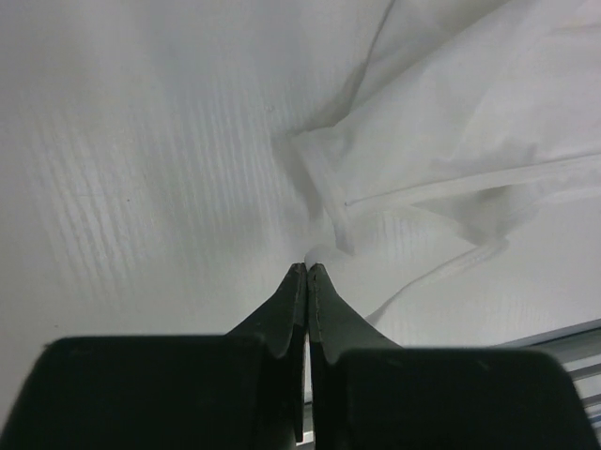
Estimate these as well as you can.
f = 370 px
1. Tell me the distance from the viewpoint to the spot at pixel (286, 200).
18.1 centimeters
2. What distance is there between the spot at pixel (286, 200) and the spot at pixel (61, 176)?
10.1 centimeters
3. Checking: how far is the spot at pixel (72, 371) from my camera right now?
3.2 centimeters
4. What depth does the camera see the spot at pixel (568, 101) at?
18.3 centimeters
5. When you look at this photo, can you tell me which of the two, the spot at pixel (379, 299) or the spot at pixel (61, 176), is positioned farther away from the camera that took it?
the spot at pixel (379, 299)
